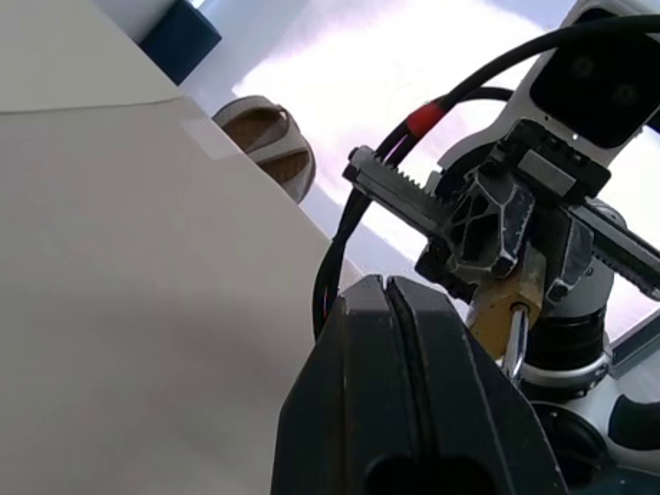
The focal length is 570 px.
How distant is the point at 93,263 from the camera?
313 millimetres

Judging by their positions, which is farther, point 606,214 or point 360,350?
point 606,214

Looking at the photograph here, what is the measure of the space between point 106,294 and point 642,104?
26.0cm

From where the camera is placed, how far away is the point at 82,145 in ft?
1.322

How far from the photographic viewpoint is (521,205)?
0.177m

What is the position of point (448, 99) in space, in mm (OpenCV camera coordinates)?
(43, -54, 208)

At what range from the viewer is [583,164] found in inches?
7.51

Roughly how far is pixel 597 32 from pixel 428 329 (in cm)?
14.7

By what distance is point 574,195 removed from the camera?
187mm

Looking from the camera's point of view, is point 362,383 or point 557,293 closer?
point 362,383

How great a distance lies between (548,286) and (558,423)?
0.777ft

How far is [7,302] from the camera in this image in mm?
246

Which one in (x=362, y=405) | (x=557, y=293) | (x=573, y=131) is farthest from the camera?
(x=573, y=131)

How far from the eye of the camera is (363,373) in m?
0.066

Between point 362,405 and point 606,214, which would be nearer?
point 362,405

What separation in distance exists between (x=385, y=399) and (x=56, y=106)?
1.394 feet

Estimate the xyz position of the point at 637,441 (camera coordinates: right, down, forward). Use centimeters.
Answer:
(19.2, 12.1, 34.4)

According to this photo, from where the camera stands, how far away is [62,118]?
409mm

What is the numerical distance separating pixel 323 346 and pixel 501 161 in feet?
0.445

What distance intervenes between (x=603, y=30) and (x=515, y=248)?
76 millimetres

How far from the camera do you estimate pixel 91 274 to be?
303mm

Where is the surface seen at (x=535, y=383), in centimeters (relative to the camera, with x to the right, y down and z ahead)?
(12.6, 8.4, 34.3)

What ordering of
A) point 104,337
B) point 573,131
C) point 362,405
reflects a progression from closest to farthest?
point 362,405
point 573,131
point 104,337
